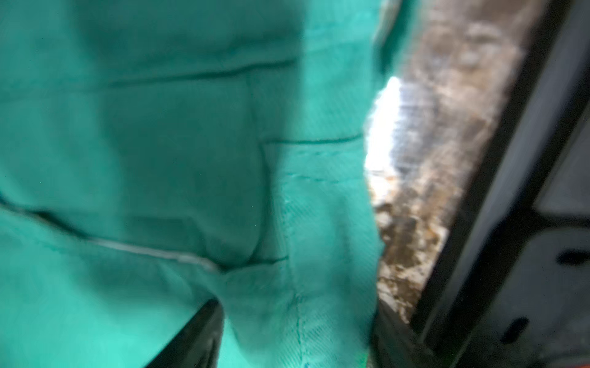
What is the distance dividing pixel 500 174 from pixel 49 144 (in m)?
0.147

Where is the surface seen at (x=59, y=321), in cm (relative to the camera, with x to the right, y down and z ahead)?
(-11.3, 6.1, 10.0)

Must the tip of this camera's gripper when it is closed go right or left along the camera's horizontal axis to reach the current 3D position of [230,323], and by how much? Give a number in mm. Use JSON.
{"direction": "left", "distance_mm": 28}

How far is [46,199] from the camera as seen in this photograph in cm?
7.8

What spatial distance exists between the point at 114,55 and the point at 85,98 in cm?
1.7

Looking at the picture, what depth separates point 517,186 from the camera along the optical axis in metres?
0.063

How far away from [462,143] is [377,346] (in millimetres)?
76

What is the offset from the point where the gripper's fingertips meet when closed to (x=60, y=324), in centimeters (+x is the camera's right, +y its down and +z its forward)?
(-11.4, 1.2, 0.6)

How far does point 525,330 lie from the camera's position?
7.1cm

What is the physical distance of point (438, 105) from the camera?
0.193 feet

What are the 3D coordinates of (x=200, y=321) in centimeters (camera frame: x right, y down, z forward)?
(-3.4, 4.6, 7.6)

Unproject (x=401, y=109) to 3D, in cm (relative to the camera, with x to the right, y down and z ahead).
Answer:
(3.2, -2.1, 6.0)

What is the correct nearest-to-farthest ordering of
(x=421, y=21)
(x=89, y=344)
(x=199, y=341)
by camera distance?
(x=421, y=21)
(x=199, y=341)
(x=89, y=344)

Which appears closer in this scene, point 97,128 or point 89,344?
point 97,128

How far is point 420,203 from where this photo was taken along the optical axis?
0.231 ft

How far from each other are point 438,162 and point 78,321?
0.171m

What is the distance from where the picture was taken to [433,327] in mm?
86

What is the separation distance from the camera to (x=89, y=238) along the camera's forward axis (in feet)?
0.285

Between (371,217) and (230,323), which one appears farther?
(230,323)

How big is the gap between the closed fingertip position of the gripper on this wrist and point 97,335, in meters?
0.103

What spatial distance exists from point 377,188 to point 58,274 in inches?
5.52

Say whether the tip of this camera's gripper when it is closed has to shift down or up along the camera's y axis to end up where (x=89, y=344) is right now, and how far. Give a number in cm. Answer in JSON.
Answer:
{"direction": "down", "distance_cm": 2.5}

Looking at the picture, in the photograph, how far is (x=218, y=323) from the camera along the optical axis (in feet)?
0.289

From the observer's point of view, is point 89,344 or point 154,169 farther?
point 89,344

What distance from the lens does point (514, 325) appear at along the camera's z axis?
7.1cm

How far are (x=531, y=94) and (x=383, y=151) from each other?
0.128 feet

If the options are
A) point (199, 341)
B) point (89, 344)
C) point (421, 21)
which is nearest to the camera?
point (421, 21)
